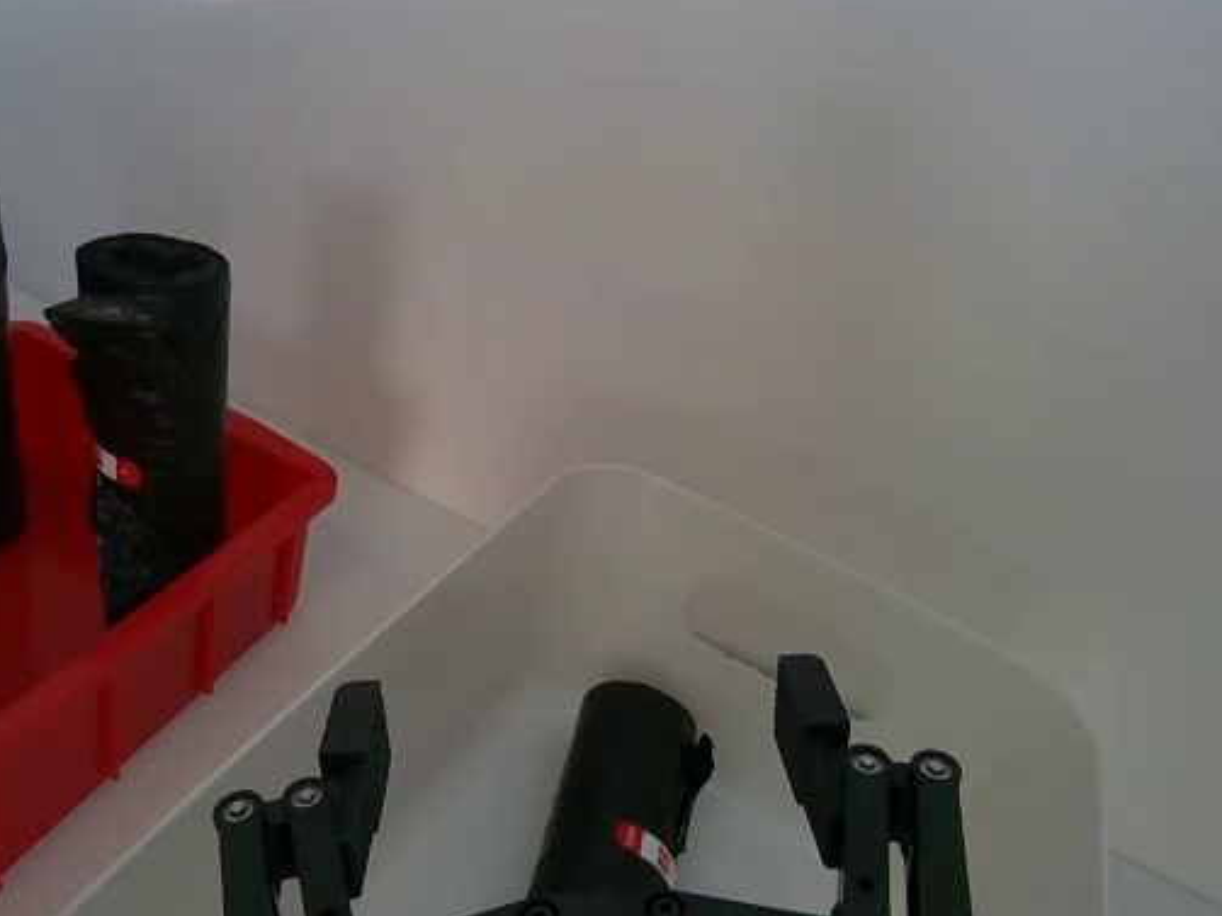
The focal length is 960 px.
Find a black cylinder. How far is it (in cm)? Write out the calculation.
Location: (628, 790)
Edges: (561, 782), (689, 819)
Apparent size = sqrt((689 - 561)^2 + (819 - 782)^2) = 133 px
Actual size ≈ 4.8 cm
Distance = focal length * actual size / apparent size = 960 * 4.8 / 133 = 34.6 cm
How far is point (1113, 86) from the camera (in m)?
0.304
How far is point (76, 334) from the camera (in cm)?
29.7
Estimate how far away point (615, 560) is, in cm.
36.9
